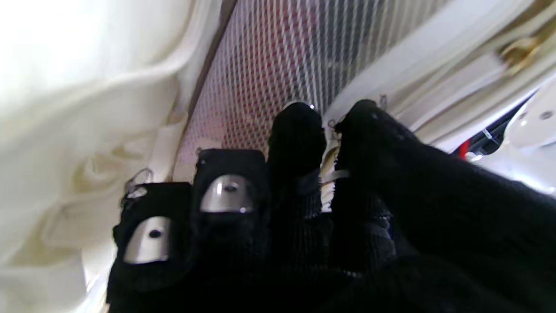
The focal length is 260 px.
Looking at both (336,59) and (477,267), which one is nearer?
(477,267)

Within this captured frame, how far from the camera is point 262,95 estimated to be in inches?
4.93

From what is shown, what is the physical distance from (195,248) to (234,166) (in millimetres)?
27

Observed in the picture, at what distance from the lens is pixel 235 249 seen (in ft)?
0.232

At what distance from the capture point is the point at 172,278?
0.215 ft

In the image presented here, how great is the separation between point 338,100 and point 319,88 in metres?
0.011

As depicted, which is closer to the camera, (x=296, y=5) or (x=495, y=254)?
(x=495, y=254)

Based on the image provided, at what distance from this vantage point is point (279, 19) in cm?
10.7

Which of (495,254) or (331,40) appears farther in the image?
(331,40)

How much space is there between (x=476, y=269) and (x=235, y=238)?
5.6cm

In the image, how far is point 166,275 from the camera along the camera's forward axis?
0.065m

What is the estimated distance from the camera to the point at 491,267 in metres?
0.053

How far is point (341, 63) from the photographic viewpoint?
112 mm

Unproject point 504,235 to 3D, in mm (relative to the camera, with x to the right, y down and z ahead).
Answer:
(47, 16, 54)

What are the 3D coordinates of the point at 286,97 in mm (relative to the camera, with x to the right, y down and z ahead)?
(4, -28, 123)

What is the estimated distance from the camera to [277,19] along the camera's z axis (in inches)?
4.21

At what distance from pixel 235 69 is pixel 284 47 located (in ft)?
0.087

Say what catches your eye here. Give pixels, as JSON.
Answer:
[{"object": "mesh pocket", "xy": [301, 45]}]
